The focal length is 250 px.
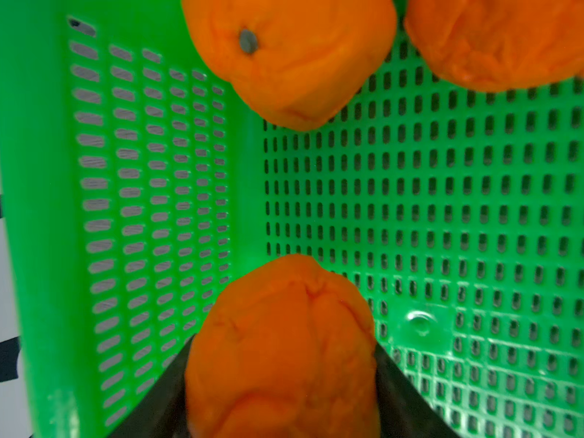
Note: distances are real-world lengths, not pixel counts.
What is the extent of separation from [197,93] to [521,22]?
12.1cm

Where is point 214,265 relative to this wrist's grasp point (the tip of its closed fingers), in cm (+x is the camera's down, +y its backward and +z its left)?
(-2.2, -4.2, 3.9)

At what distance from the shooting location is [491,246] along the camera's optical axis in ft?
0.36

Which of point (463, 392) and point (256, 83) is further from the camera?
point (463, 392)

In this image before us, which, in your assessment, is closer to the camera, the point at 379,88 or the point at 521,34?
the point at 521,34

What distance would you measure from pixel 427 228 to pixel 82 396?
6.10 inches

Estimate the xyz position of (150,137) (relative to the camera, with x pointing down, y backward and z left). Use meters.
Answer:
(-0.034, -0.103, 0.063)

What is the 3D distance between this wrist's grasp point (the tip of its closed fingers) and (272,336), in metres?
0.04

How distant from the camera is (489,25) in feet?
0.22

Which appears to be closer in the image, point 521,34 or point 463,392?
point 521,34

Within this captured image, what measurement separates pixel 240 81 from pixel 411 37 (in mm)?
63

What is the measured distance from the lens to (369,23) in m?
0.08

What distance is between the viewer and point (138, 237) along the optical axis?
10.2cm

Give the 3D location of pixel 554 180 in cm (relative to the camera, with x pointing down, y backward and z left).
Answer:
(-1.4, -10.1, -10.1)

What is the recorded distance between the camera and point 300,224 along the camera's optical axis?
5.43 inches

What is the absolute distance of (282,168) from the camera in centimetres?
13.7

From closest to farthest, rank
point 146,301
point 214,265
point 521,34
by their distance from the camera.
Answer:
point 521,34
point 146,301
point 214,265

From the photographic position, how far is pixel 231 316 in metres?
0.07

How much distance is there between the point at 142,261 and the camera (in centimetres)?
10.4

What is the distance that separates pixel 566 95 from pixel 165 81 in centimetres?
16.1

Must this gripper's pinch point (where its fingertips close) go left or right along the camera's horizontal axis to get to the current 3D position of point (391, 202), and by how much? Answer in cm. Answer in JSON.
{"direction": "right", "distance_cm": 5.3}

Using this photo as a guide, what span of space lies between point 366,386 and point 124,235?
0.10 m

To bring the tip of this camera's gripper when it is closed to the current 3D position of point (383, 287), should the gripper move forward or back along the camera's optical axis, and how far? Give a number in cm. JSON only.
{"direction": "forward", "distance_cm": 3.2}

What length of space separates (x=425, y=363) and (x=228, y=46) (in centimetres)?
15.5

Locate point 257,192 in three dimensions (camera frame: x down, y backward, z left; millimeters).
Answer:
(-15, -144, 21)

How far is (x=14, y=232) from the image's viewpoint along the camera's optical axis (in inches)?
2.81

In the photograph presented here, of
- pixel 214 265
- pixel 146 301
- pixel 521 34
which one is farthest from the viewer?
pixel 214 265
